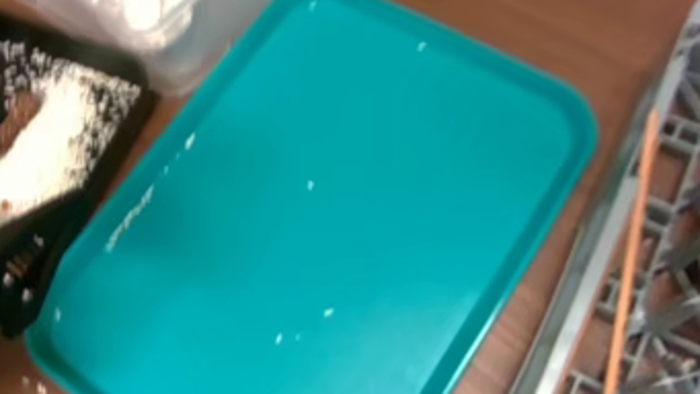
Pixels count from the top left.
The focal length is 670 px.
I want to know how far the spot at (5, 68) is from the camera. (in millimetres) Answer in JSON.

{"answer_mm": 619}

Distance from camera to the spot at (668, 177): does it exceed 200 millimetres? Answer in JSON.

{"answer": true}

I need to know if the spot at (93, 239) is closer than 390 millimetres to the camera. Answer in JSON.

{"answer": false}

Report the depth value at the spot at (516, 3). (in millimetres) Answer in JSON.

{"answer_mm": 603}

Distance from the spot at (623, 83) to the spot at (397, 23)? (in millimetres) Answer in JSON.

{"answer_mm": 194}

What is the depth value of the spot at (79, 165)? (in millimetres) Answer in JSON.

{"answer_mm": 561}

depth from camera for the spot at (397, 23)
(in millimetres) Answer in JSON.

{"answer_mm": 597}

